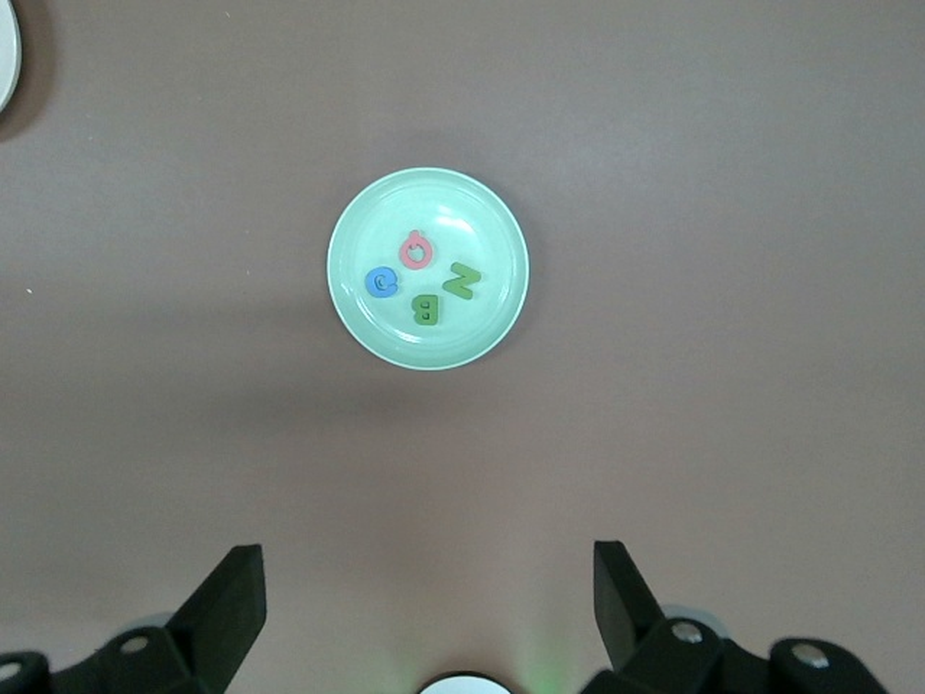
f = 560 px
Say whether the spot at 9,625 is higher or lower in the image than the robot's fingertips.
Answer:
lower
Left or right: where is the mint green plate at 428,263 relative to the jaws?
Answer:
left
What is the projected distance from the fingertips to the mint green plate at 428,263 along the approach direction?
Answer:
42.0 centimeters
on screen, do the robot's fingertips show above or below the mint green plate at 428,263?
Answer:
below
